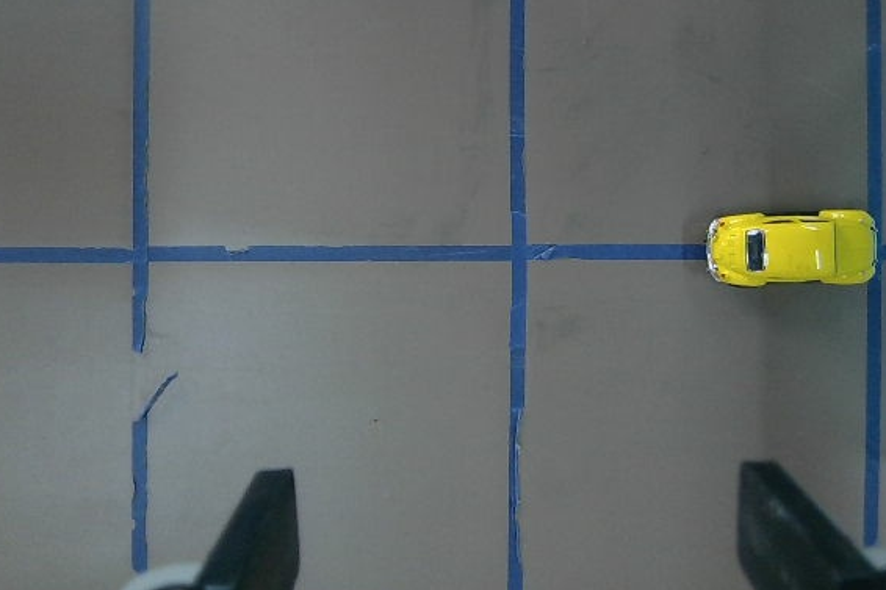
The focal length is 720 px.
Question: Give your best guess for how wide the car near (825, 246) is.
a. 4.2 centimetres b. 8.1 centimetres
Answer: a. 4.2 centimetres

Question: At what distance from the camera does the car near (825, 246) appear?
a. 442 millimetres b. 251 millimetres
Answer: a. 442 millimetres

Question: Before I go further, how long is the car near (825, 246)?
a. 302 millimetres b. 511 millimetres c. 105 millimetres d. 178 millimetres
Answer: c. 105 millimetres

